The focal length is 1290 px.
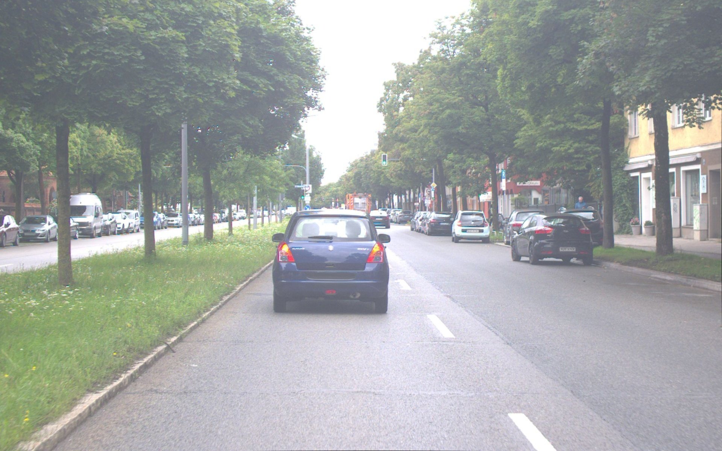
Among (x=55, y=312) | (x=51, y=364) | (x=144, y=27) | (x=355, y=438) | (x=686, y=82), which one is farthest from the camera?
(x=686, y=82)

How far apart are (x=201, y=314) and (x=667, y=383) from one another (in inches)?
228

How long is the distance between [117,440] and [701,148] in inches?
1767

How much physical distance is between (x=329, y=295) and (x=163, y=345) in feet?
16.9

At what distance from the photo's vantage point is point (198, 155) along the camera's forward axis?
145 feet

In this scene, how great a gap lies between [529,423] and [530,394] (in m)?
1.60

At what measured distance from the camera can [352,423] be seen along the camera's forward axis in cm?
911

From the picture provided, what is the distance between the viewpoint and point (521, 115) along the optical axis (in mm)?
72884

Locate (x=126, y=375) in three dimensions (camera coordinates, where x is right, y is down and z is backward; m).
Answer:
(-1.91, 1.27, -10.63)

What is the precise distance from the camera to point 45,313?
606 inches

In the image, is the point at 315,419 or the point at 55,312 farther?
the point at 55,312

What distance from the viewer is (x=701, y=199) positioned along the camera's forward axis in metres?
51.5

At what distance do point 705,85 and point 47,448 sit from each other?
19859 millimetres

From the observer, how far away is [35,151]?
62.0 metres

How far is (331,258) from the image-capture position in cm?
1762

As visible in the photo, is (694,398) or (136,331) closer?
(694,398)

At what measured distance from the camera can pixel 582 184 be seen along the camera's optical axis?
76.5 m

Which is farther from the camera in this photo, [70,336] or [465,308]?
[465,308]

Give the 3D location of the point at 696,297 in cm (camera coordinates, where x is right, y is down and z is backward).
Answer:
(574, 130, -2190)

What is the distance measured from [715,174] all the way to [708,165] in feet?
5.56

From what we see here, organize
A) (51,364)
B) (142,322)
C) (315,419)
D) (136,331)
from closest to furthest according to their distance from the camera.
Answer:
(315,419), (51,364), (136,331), (142,322)

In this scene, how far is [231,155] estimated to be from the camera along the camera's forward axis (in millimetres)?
43358

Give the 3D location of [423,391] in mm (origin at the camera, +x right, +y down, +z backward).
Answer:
(537, 1407, -10687)
